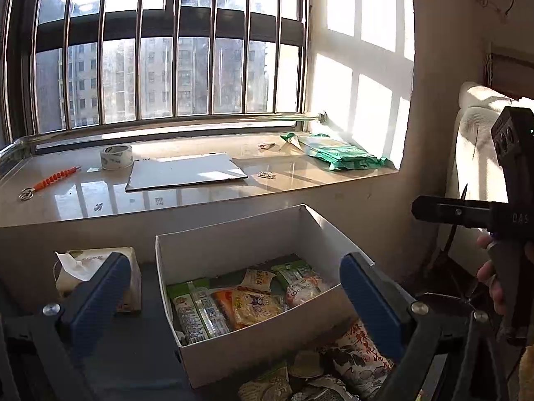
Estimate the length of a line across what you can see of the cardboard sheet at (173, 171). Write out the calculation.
True size ≈ 27.4 cm
Opposite edges: (130, 176), (237, 166)
Apparent size = √((237 − 130)² + (176 − 166)²) = 107 px
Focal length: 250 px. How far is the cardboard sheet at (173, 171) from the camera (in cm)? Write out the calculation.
Depth = focal length × true size ÷ apparent size = 250 × 27.4 ÷ 107 = 64.0 cm
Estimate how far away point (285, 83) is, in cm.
99.8
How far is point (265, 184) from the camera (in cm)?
57.3
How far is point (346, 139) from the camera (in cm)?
91.7
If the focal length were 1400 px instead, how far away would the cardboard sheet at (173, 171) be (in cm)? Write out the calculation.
Depth = focal length × true size ÷ apparent size = 1400 × 27.4 ÷ 107 = 358.5 cm
